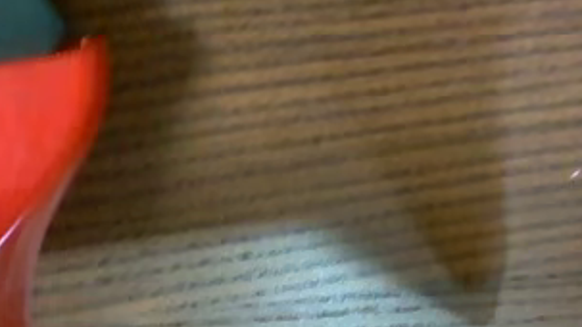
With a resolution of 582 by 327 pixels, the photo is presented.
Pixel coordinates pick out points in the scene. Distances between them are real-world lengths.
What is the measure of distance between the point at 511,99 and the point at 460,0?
0.018m

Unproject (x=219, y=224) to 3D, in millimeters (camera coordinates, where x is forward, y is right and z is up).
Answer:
(94, -11, -9)

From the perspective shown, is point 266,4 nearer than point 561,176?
Yes

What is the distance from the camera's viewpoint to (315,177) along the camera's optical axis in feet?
0.308

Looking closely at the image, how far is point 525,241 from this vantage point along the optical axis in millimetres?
107

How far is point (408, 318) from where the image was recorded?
10.9 centimetres

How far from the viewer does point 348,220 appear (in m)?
0.098

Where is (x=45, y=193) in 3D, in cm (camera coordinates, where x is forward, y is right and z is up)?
(7.1, -2.9, -0.4)

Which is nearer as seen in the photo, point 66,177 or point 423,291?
point 66,177

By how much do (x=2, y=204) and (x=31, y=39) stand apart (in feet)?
0.065

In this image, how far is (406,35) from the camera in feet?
0.288

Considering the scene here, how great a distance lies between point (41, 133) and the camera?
68 millimetres

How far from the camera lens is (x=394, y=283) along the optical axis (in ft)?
0.345

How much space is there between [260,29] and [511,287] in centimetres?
6.2

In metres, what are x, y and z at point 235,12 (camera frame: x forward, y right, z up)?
(0.081, -0.007, 0.020)

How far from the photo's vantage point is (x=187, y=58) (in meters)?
0.082

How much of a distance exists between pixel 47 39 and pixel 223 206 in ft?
0.124

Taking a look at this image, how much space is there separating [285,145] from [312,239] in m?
0.017

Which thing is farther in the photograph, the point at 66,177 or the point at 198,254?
the point at 198,254

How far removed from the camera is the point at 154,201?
3.55 inches

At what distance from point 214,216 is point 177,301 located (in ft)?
0.053
